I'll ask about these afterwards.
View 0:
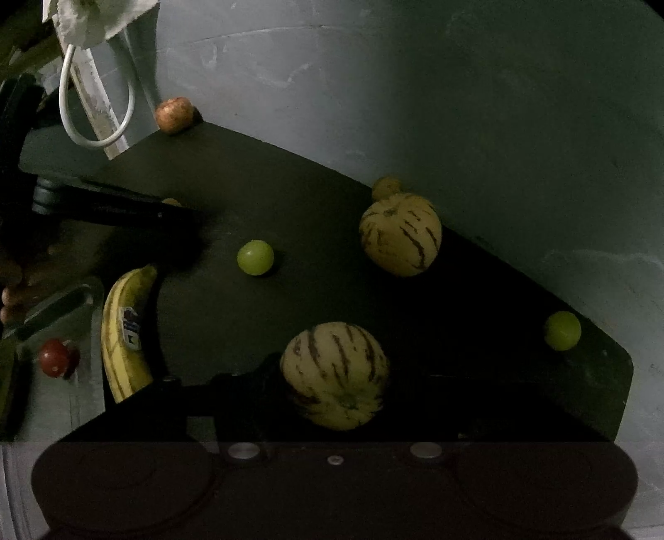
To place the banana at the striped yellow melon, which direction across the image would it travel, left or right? Right
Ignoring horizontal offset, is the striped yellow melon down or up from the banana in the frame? Up
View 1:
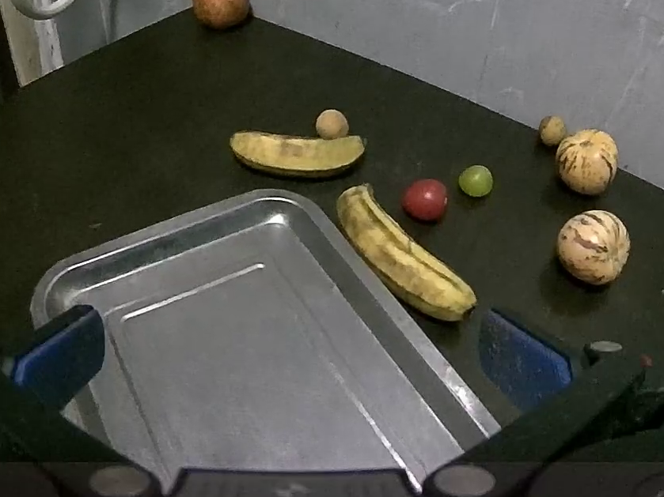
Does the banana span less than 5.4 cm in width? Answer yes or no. Yes
